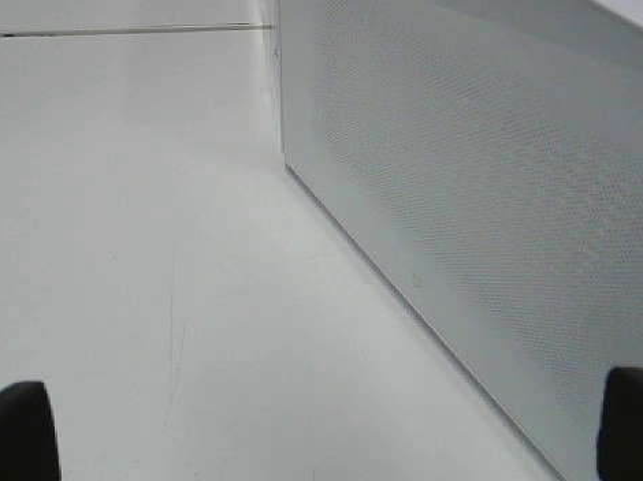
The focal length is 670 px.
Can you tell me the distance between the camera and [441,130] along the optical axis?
0.341 m

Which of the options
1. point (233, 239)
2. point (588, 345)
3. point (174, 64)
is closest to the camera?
point (588, 345)

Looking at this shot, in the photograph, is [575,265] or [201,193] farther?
[201,193]

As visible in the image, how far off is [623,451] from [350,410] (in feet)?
0.980

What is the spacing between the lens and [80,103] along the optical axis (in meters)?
0.595

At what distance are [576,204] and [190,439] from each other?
24.7cm

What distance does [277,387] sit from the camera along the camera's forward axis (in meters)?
0.412

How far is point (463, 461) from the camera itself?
382 millimetres

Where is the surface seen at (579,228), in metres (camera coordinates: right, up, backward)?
(0.108, 0.005, -0.283)

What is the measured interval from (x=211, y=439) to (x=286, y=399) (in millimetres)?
49

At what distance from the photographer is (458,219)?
0.357 m

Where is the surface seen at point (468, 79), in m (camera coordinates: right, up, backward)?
(0.067, 0.073, -0.307)

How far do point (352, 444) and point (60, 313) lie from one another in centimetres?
20.9

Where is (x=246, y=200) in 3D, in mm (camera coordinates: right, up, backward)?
(-57, 31, -518)

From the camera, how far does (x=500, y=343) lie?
0.372 m

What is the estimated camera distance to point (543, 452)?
383 mm

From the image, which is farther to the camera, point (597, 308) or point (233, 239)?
point (233, 239)

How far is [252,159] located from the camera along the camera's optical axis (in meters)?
0.550

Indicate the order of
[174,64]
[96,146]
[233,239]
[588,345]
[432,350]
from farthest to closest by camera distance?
[174,64], [96,146], [233,239], [432,350], [588,345]

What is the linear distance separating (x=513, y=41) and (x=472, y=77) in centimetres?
3.2

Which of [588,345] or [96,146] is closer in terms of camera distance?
[588,345]

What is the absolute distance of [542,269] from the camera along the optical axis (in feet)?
1.032

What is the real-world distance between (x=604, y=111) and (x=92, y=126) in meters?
0.444
